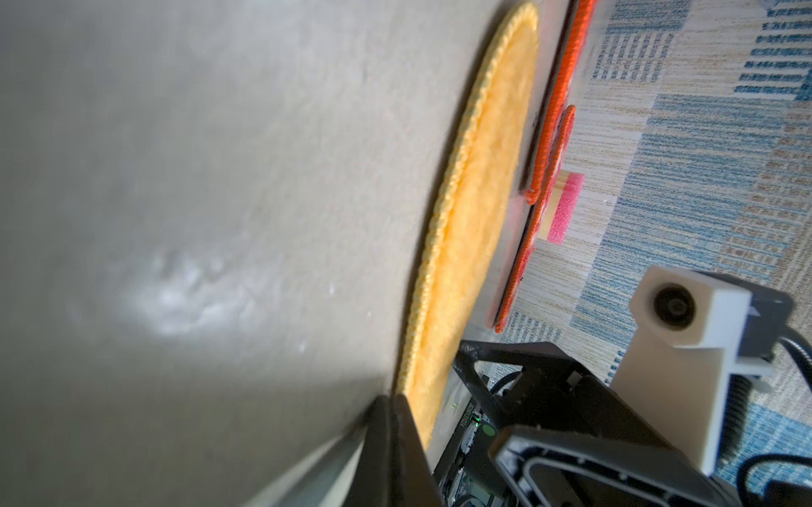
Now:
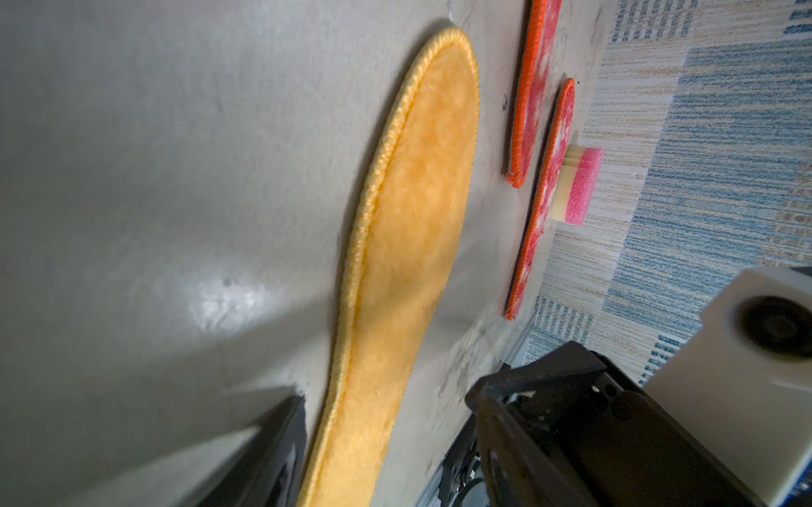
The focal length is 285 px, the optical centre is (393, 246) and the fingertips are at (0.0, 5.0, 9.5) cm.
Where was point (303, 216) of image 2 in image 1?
[398, 214]
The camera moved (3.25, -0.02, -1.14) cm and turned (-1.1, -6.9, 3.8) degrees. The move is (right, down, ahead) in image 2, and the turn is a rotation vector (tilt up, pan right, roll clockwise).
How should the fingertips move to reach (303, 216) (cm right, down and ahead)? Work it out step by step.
In image 1: (398, 214)
Lens distortion: small
Without the rotation = (398, 214) rotated by (1.1, 6.9, -3.8) degrees = (430, 207)
Shift in x = 430 - 303 = 127 px
Pixels from centre = 430 - 393 = 37 px
Depth = (focal length * move right - pixels from centre * move ahead) / shift = (285 * 3.25 - 37 * (-1.14)) / 127 = (926.25 - (-42.18)) / 127 = 968.43 / 127 = 7.6 cm
Right of the camera = (x - centre x) * depth / focal length = (303 - 393) * 7.6 / 285 = -2.4 cm
Down from the camera = (y - centre y) * depth / focal length = (216 - 246) * 7.6 / 285 = -0.8 cm
Offset = (right, down, depth) - fingertips = (-2.4, -0.8, 7.6) - (0.0, 5.0, 9.5) = (-2.4, -5.8, -1.9) cm
Is that point where the fingertips would close? no
